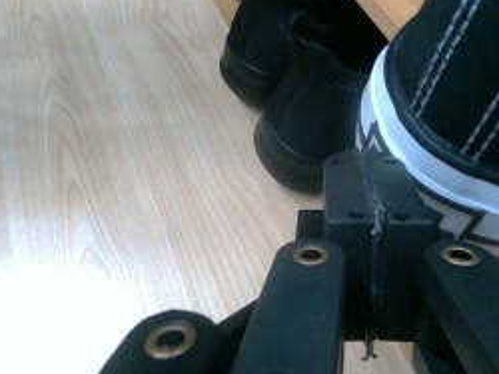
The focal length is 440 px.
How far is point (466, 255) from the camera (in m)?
0.07
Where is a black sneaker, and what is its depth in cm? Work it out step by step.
Location: (306, 123)
Opposite edges: (288, 186), (340, 31)
Size in pixels = sqrt((340 - 288)^2 + (186 - 31)^2) = 163 px
Physical size: about 11.6 cm
Depth = focal length * physical size / size in pixels = 440 * 11.6 / 163 = 31.3 cm
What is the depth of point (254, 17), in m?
0.32
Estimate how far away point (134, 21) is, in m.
0.44
